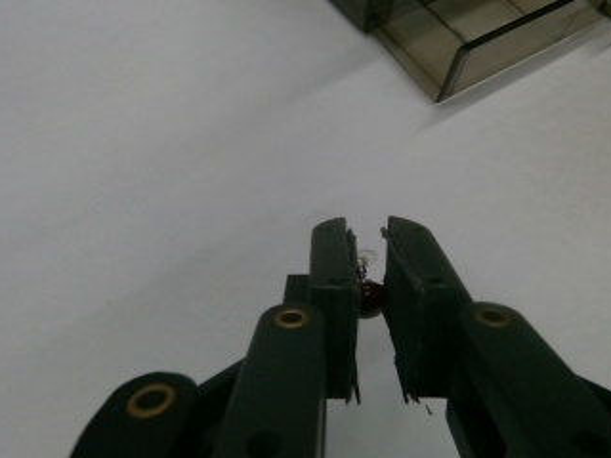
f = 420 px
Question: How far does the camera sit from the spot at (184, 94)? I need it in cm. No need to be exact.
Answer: I'd say 19 centimeters.

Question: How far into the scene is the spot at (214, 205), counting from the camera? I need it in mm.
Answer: Depth: 164 millimeters.

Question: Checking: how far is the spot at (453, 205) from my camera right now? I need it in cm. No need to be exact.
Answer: It's 16 centimeters away.

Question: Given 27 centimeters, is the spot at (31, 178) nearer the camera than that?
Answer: yes

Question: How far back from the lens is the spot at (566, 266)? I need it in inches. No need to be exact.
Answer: About 6 inches from the camera.

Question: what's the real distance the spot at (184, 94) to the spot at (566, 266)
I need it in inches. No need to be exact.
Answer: The distance is about 7 inches.

